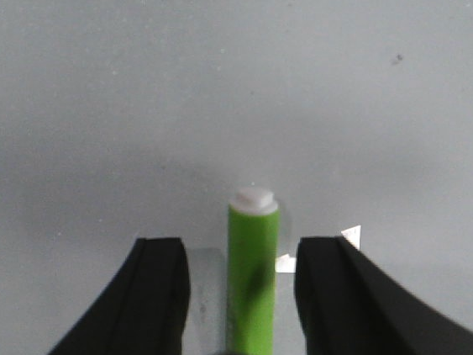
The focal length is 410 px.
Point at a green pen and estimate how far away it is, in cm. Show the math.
Position in the image: (254, 209)
Opposite edges: (227, 273), (273, 274)
Span in the image = √((273 − 227)² + (274 − 273)²) = 46 px
True span ≈ 1.4 cm
Depth = focal length × true span ÷ span in the image = 410 × 1.4 ÷ 46 = 12.5 cm
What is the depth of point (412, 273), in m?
0.143
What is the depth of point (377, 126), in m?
0.134
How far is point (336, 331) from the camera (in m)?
0.078
